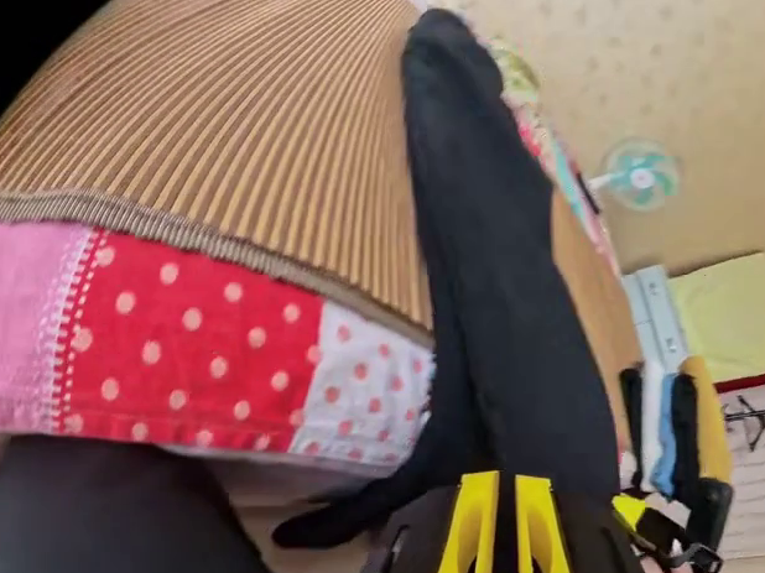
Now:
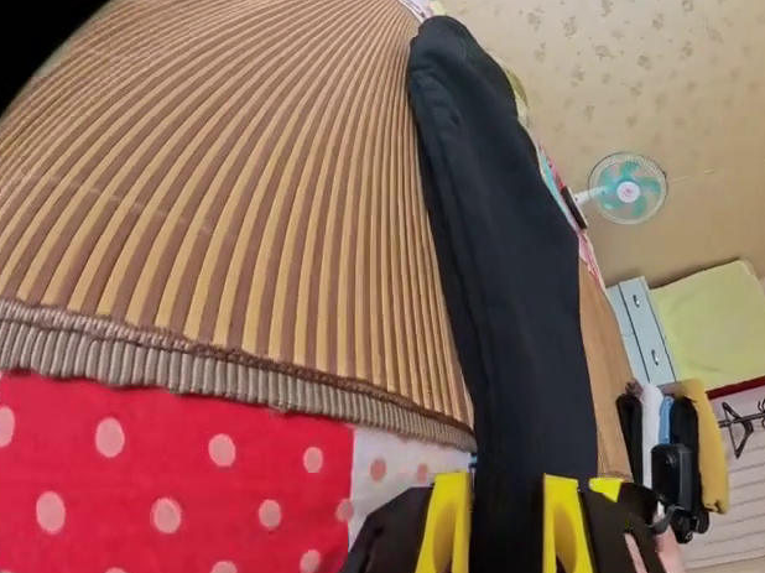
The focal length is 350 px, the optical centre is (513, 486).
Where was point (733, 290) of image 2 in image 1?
[752, 283]
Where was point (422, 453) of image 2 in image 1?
[383, 335]
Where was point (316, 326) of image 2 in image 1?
[306, 235]
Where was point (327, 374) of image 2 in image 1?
[306, 262]
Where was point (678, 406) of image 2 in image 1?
[679, 382]
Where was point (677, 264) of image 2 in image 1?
[696, 254]
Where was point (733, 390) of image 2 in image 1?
[749, 383]
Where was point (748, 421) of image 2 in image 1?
[763, 415]
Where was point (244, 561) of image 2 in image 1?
[234, 363]
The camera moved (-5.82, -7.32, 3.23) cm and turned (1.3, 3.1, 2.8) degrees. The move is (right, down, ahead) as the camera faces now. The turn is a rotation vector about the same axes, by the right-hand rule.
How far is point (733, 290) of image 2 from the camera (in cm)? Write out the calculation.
In image 1: (752, 283)
Lens distortion: too large to triangulate
Estimated depth: about 212.9 cm
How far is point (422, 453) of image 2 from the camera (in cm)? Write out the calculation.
In image 1: (383, 335)
Lens distortion: too large to triangulate
Estimated depth: about 16.9 cm
